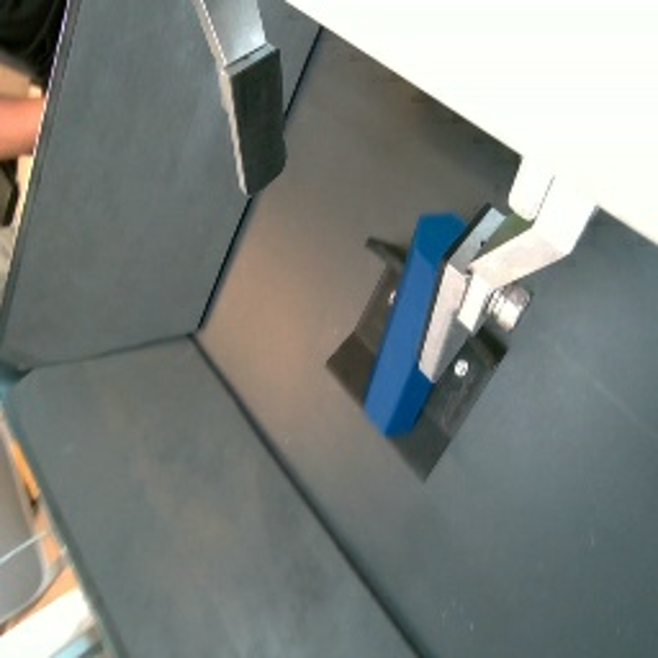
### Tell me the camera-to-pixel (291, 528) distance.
Around 16.7 inches.

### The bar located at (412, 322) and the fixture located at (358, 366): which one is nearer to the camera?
The bar.

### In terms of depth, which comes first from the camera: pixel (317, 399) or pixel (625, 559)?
Pixel (625, 559).

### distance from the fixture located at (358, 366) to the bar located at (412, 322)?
Around 4.8 inches.

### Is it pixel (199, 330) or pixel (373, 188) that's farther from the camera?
Pixel (199, 330).

